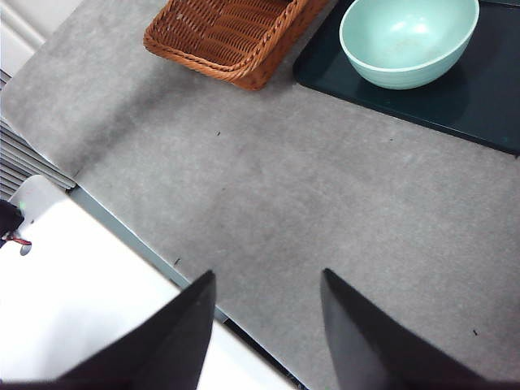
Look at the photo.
Pulling the dark tray @ (472, 103) toward the side edge of the photo it's closest to: right or left?
1: left
2: right
2
Someone sees this photo directly on a screen. Which half, right or left, should they look at to find the bowl @ (401, 44)?
1: left
2: right
2
Would nudging the camera leftward bring the bowl @ (401, 44) closer to the middle of the view?
1: no
2: yes
1
